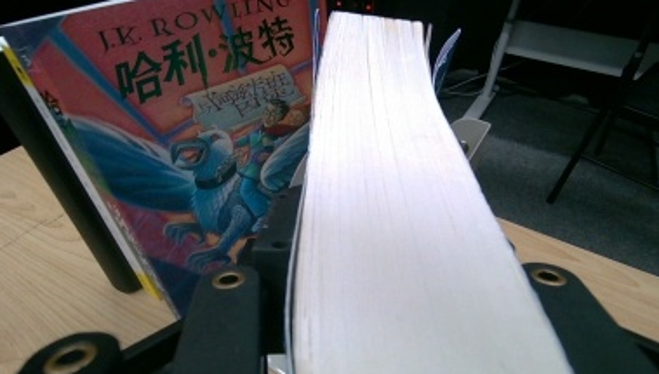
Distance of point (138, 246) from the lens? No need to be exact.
220mm
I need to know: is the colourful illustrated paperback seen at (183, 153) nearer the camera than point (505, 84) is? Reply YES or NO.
YES
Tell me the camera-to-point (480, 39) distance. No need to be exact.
1853mm
